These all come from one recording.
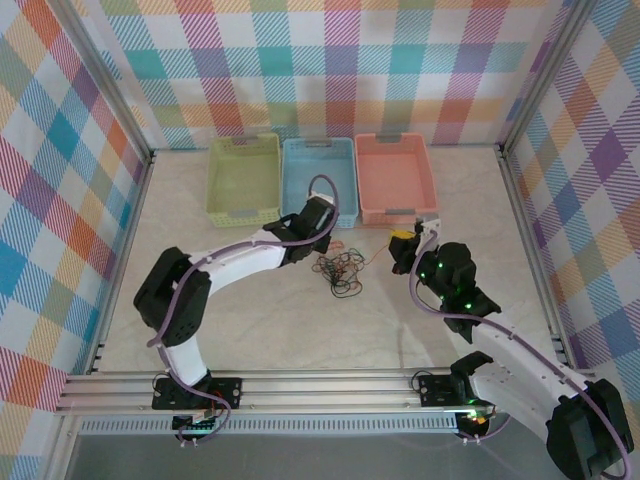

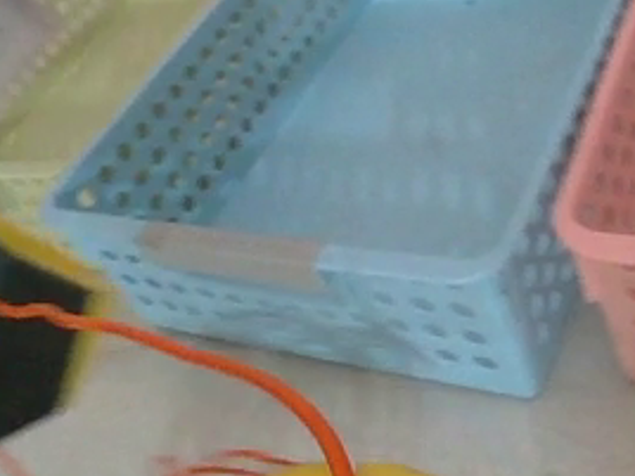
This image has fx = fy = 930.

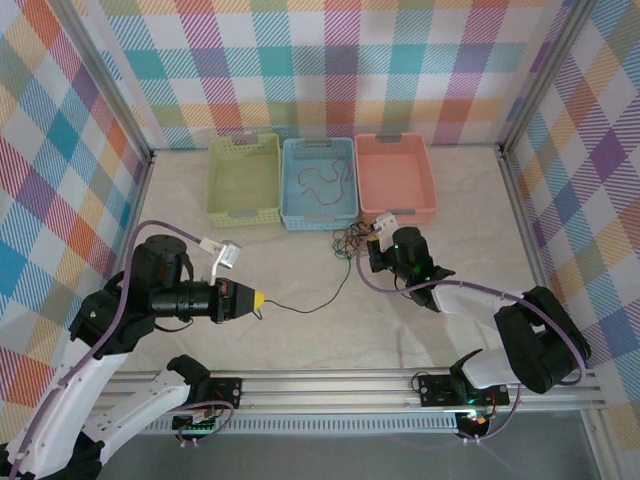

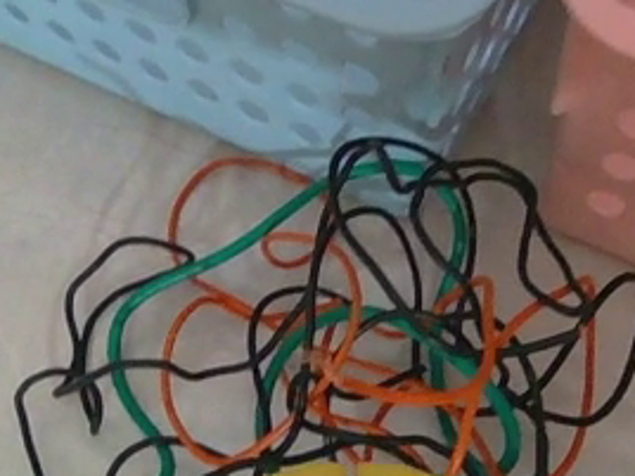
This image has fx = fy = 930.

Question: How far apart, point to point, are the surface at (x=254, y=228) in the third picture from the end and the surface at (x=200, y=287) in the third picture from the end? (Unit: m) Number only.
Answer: 0.086

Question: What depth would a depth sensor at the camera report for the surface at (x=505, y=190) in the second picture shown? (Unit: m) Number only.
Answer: 0.417

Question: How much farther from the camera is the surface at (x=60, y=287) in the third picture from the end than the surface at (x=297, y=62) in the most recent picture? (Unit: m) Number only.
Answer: 0.045

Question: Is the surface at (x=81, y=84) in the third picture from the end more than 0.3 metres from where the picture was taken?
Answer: Yes.

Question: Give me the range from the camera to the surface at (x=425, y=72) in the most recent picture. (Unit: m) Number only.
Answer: 0.175

